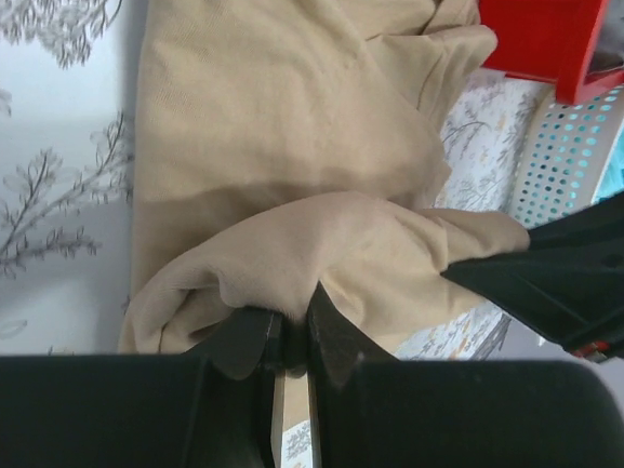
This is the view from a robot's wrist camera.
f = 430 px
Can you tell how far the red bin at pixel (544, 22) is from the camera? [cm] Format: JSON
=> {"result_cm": 26.2}
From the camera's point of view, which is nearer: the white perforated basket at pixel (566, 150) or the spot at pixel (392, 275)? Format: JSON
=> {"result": "spot at pixel (392, 275)"}
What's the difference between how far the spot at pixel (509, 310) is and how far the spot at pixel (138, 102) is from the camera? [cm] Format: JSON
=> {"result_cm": 11.3}
